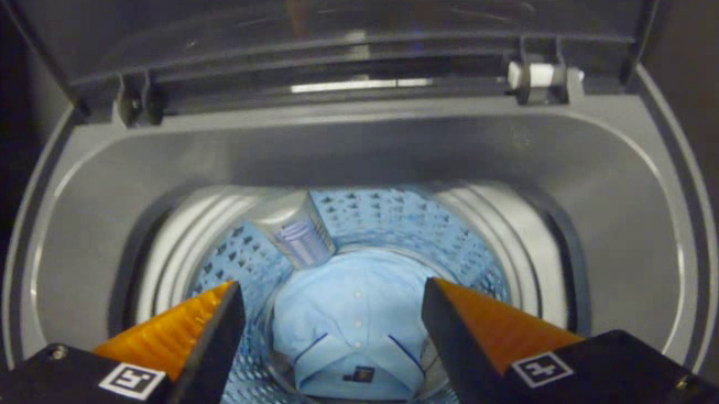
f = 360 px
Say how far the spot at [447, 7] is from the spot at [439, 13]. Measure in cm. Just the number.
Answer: 0.6
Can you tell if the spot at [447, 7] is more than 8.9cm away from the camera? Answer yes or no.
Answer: Yes.
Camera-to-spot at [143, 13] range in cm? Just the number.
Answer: 15.4
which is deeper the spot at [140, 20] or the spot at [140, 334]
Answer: spot at [140, 20]
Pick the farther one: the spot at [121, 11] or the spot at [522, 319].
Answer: spot at [121, 11]
